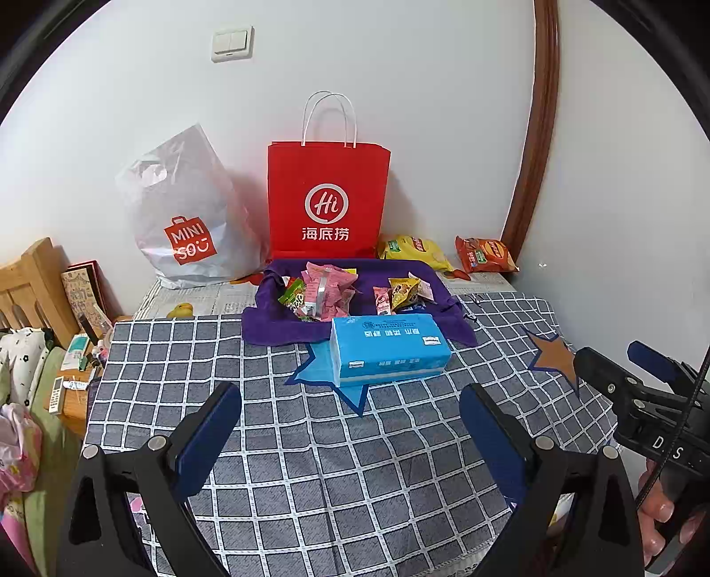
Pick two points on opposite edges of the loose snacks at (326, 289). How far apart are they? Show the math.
Physical span ≈ 9.1 cm
Endpoints: (320, 321), (331, 265)
Apparent span = sqrt((331 - 320)^2 + (321 - 265)^2) = 57 px
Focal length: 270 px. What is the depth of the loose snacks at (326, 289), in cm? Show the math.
Depth = focal length * physical span / apparent span = 270 * 9.1 / 57 = 43.1 cm
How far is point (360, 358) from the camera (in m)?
0.338
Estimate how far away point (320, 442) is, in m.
0.294
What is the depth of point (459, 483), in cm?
25.8
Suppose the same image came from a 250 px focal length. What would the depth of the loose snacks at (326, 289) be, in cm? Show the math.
Depth = focal length * physical span / apparent span = 250 * 9.1 / 57 = 39.9 cm
